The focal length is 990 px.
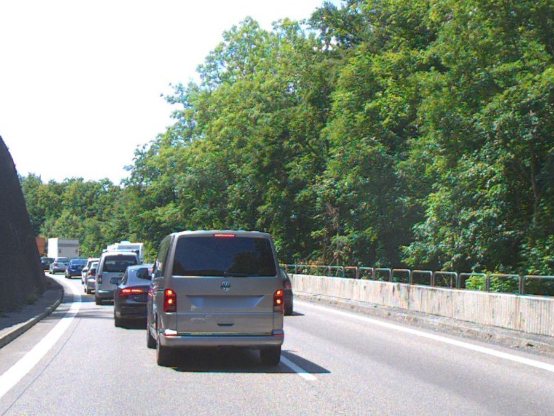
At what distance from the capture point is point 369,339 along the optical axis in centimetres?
1993

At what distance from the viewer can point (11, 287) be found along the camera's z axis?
92.5 ft

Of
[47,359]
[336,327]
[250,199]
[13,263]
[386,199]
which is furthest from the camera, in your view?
[250,199]

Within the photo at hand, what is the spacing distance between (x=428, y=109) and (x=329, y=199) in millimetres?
28763

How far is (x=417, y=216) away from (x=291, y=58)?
20.9 meters

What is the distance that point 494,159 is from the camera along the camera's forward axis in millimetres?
35977

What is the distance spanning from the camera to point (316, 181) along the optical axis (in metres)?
58.1

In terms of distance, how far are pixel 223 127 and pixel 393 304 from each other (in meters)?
44.8

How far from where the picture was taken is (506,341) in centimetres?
1919

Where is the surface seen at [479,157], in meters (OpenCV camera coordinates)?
(7.81, -1.84, 39.12)

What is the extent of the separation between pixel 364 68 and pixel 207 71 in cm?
3224

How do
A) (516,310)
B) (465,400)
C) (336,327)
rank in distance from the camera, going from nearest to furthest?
(465,400)
(516,310)
(336,327)

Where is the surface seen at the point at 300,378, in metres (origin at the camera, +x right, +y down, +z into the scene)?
(0.32, 2.18, 13.30)

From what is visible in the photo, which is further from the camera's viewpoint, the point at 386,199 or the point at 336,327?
the point at 386,199

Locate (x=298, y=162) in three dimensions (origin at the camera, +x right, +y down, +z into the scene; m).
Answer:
(1.19, -2.43, 56.58)

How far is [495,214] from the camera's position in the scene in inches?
1441

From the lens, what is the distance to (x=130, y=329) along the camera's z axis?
72.7 ft

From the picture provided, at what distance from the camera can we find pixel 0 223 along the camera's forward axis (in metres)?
30.1

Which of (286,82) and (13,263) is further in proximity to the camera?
(286,82)

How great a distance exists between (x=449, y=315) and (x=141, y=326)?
7.76 meters

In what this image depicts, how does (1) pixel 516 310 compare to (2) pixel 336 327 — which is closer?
(1) pixel 516 310

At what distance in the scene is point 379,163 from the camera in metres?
44.5

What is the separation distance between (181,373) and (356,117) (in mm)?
34362
